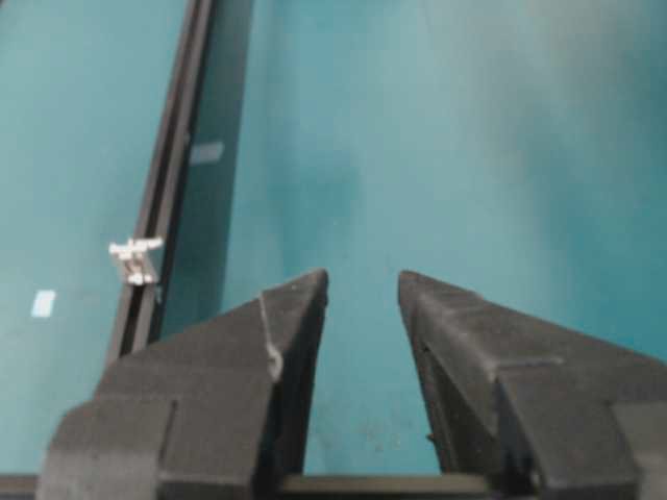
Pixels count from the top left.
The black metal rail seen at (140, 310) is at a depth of 13.8 inches.
